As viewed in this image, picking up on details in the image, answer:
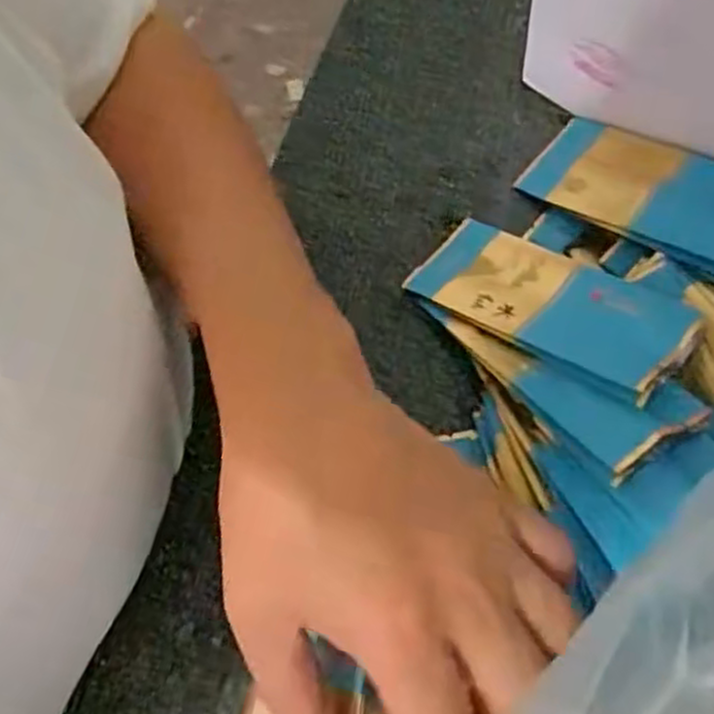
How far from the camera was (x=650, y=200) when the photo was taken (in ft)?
1.19

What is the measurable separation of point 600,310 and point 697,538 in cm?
13.9

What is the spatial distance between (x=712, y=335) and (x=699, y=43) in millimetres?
126

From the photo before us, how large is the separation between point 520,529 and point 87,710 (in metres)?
0.20

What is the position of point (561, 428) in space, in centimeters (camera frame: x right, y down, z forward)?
(8.2, 2.8, 30.8)

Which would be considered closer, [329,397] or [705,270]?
[329,397]

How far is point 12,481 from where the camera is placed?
0.23m

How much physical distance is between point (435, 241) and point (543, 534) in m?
0.17

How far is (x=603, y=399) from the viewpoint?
306mm

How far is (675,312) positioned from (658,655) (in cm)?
16.8

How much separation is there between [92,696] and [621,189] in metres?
0.33

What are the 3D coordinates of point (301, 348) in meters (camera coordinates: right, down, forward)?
(-0.020, -0.004, 0.283)

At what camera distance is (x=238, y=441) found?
259 mm

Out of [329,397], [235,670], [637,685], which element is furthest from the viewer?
[235,670]

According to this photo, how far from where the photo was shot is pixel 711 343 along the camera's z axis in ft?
1.04

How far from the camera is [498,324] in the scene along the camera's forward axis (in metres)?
0.34

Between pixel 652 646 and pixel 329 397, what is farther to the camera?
pixel 329 397

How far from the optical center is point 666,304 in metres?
0.33

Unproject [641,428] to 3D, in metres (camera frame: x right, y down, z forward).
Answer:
(0.110, 0.027, 0.296)

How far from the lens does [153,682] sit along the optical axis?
1.082 ft

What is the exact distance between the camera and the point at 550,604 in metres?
0.25

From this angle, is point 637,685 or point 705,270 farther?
point 705,270

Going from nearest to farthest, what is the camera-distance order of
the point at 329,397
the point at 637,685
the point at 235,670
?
1. the point at 637,685
2. the point at 329,397
3. the point at 235,670
